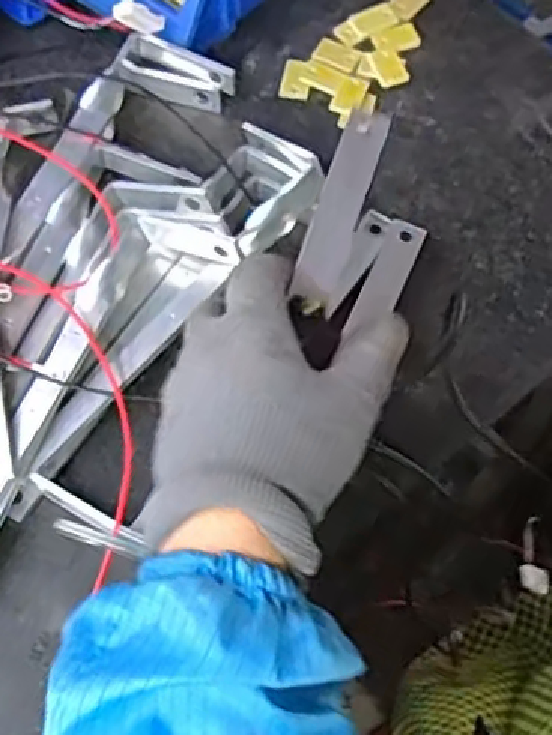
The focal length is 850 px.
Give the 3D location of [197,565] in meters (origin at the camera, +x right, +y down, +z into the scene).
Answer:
(-0.026, 0.065, 0.272)

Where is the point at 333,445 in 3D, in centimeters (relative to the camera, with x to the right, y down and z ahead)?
(2.0, 2.9, 30.2)

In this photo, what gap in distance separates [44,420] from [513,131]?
0.35 meters

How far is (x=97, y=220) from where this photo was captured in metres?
0.51

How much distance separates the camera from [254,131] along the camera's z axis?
0.54 meters

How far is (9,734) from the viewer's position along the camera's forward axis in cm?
39.2

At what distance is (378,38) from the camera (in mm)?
597

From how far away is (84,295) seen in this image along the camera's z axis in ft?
1.61

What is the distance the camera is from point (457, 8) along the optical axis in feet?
2.01

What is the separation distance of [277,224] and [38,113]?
178 mm

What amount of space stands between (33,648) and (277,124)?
0.35 meters

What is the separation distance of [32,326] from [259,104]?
0.690 ft

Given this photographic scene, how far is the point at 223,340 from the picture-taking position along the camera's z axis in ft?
1.10

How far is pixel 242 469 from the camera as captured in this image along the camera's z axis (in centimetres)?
28.4

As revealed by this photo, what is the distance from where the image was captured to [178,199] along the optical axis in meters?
0.51

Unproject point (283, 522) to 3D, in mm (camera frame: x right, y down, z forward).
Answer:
(2, 53, 281)
